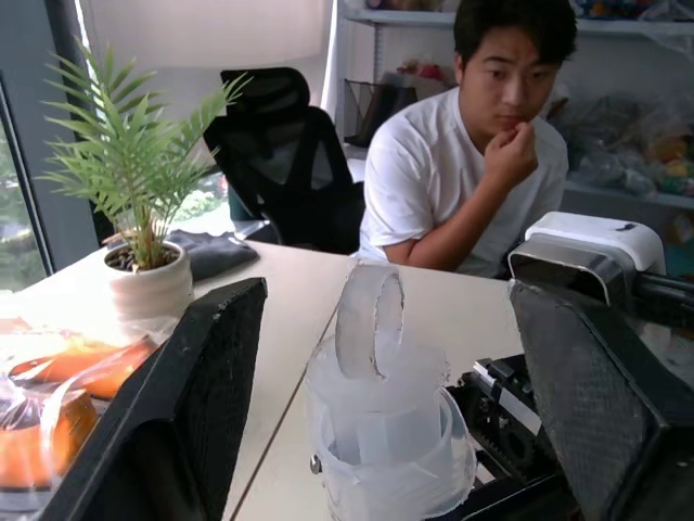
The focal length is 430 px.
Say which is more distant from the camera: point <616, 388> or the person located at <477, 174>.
The person located at <477, 174>
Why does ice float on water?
Ice floats because it is less dense than liquid water.
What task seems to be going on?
A gripper seems to be reaching for or handling a translucent plastic object at a table while a person watches.
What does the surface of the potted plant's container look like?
It is a plain, pale surface.
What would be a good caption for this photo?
A person in a white T-shirt sits at a table behind a translucent plastic object framed by two black gripper fingers.
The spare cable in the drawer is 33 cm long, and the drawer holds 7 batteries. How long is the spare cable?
The spare cable is 33 cm long.
